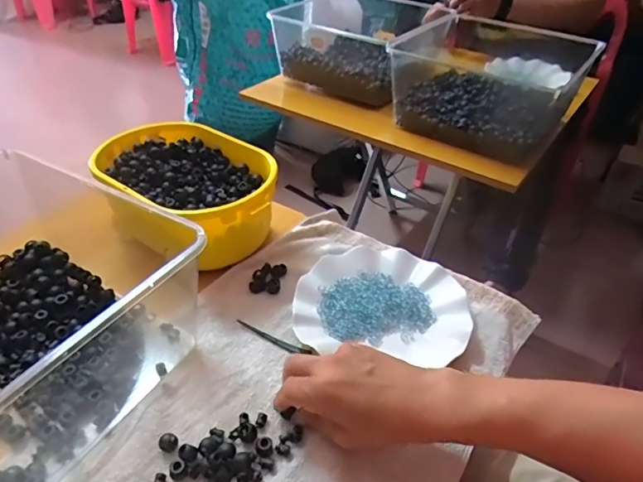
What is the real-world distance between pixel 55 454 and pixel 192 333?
0.15 m

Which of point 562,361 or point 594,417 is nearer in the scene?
point 594,417

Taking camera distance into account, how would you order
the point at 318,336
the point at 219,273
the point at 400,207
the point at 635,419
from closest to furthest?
the point at 635,419 < the point at 318,336 < the point at 219,273 < the point at 400,207

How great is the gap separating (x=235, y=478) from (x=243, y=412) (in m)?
0.06

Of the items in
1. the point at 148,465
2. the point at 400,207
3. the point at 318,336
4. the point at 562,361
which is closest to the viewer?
the point at 148,465

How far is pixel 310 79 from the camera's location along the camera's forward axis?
1.01 m

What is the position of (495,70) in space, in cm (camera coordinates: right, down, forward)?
(40.2, -39.2, 110.1)

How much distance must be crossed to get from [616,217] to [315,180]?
100.7 centimetres

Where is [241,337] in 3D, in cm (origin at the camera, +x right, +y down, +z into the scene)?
(-8.3, 10.0, 49.7)

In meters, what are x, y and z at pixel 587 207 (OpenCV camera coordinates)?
(0.889, -0.112, 1.600)

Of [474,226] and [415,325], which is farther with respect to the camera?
[474,226]

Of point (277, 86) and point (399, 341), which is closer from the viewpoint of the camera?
point (399, 341)

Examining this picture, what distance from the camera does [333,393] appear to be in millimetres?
359

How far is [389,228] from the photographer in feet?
5.12

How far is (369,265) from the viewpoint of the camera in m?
0.57

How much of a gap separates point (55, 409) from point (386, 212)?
1225 millimetres

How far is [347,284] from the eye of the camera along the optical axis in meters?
0.54

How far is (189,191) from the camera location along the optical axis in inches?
23.11

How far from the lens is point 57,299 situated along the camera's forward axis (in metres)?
0.50

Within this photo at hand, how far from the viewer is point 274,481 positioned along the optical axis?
0.38 meters

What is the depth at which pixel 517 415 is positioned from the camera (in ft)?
1.21

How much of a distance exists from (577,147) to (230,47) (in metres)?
1.11

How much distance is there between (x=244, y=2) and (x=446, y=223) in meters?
0.87
